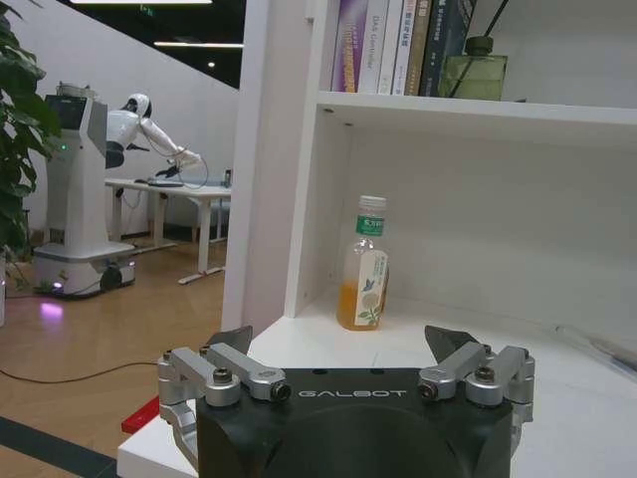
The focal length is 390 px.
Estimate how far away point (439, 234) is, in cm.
76.7
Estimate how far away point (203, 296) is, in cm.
289.8
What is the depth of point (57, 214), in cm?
248.7
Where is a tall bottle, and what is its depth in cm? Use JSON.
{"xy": [363, 288], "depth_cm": 58.4}
